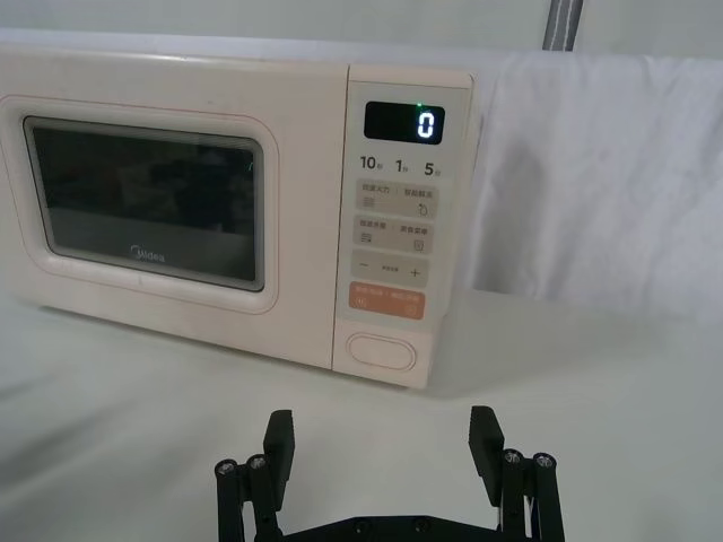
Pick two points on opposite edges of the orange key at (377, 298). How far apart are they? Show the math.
Actual size: about 5.7 cm
Opposite edges: (350, 294), (423, 306)
Size in pixels = sqrt((423 - 350)^2 + (306 - 294)^2) = 74 px
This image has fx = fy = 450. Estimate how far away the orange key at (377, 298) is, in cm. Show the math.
Depth = focal length * actual size / size in pixels = 450 * 5.7 / 74 = 34.7 cm
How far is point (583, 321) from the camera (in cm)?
53.8
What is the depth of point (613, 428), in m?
0.363
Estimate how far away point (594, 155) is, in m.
0.583
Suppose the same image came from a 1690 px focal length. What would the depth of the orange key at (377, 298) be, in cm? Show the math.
Depth = focal length * actual size / size in pixels = 1690 * 5.7 / 74 = 130.2 cm
